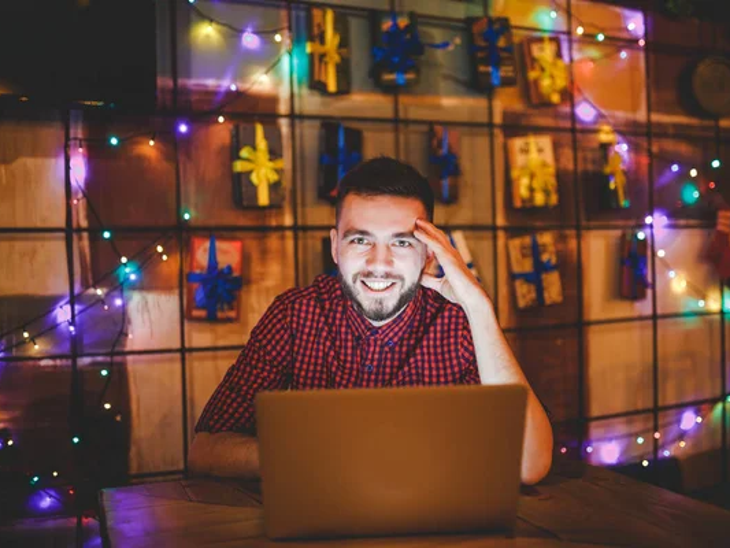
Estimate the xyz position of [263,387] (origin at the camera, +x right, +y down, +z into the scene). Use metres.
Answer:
(-0.30, 0.34, 1.97)

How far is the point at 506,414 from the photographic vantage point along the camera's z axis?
1002 millimetres

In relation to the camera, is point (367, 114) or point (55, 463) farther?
point (367, 114)

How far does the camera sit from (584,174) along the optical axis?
391 centimetres

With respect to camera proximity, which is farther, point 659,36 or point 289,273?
point 659,36

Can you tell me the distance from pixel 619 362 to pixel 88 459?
300 cm

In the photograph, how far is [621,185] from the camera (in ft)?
12.5

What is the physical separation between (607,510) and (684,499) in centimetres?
19

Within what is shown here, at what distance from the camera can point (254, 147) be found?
309 centimetres

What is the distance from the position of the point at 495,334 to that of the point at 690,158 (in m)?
3.28

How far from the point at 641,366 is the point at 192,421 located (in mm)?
2729

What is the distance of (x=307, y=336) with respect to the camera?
2.07m

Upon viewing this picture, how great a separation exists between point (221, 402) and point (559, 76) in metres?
2.82

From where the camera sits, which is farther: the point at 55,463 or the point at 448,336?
the point at 55,463

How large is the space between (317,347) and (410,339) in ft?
0.97

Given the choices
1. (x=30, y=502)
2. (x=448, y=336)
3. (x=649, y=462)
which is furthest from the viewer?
(x=649, y=462)

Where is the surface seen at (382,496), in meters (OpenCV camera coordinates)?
(0.03, 0.35, 1.01)

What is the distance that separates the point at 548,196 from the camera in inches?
142

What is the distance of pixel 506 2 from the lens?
3743 millimetres

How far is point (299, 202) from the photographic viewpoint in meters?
3.29

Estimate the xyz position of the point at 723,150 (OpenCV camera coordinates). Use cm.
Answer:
(242, -84, 434)

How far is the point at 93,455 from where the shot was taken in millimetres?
2890

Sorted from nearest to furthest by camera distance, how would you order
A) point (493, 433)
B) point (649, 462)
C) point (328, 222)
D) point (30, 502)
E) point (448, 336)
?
point (493, 433) < point (448, 336) < point (30, 502) < point (328, 222) < point (649, 462)
